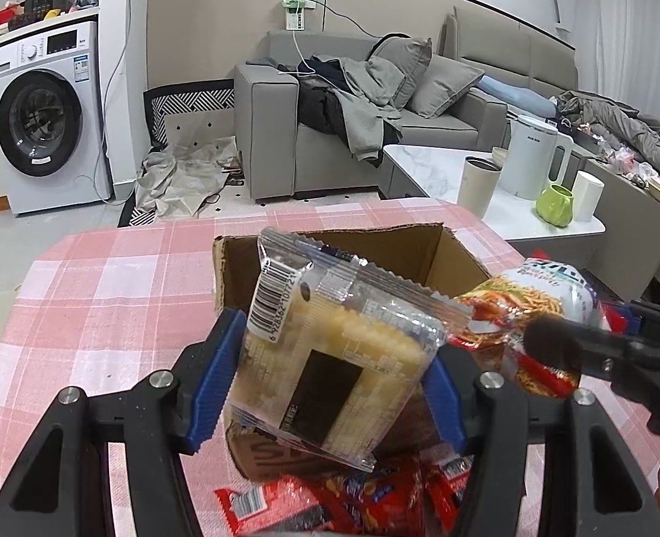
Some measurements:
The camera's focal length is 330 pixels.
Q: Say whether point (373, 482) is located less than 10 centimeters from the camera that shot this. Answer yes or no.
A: no
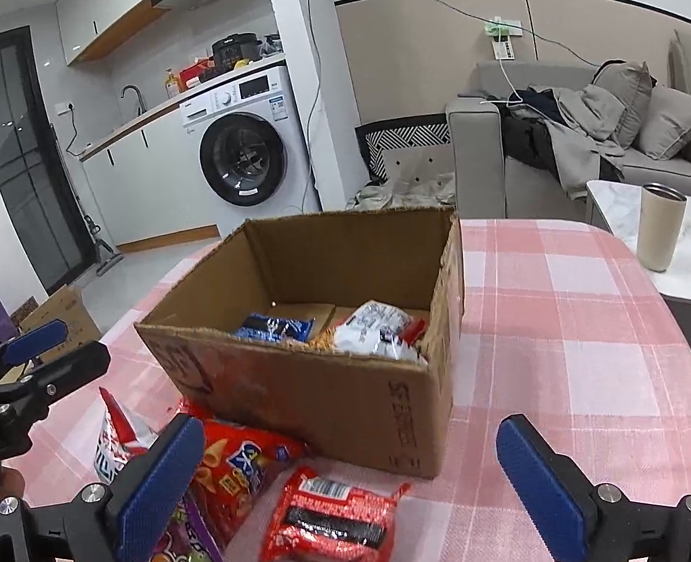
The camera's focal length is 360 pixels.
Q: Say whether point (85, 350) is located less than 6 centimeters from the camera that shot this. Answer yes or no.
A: no
